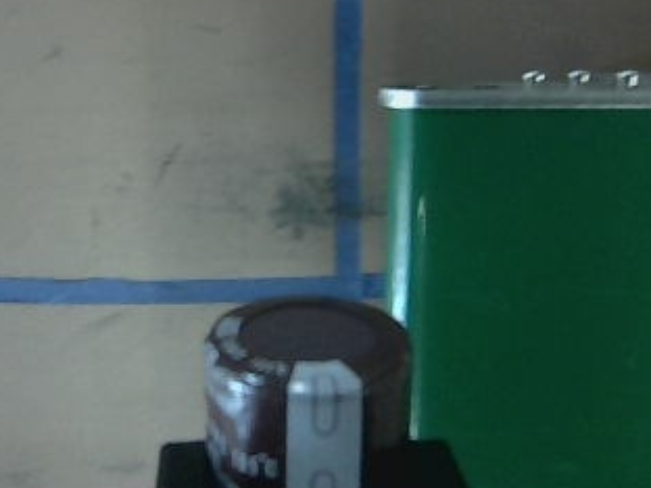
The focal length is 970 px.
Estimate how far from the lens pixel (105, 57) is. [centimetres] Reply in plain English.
I'd estimate 36.1 cm.
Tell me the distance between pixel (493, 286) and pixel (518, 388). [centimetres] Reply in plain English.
I'd say 3.6 cm.
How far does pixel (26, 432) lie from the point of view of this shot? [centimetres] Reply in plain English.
Somewhere near 39.8 cm.
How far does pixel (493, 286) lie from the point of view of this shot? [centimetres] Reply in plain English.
I'd say 31.8 cm.
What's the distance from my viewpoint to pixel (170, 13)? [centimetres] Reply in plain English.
35.8 cm, roughly.
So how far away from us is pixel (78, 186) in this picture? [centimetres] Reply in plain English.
37.3 cm, roughly.
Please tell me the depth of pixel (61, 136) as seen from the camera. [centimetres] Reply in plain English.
36.8 cm from the camera.
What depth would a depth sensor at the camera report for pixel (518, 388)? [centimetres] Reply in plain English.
The depth is 32.7 cm.
